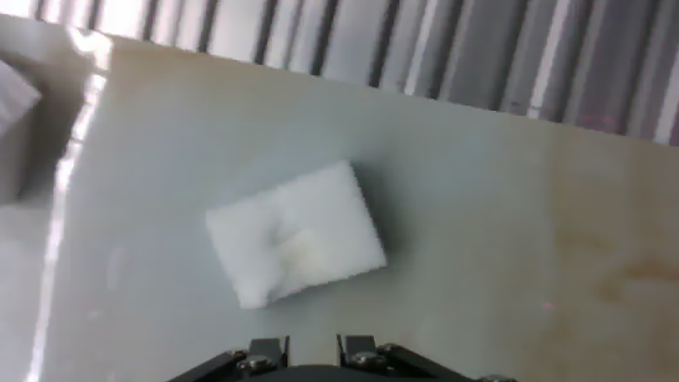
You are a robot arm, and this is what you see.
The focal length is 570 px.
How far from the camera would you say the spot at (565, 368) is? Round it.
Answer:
About 0.34 m from the camera.
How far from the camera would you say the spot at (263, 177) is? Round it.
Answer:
About 0.39 m from the camera.
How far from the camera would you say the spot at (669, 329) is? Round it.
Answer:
About 0.33 m from the camera.
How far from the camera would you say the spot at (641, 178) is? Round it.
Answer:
About 0.34 m from the camera.
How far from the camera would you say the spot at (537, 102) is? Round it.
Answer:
About 0.35 m from the camera.
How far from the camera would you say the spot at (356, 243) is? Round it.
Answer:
About 0.34 m from the camera.
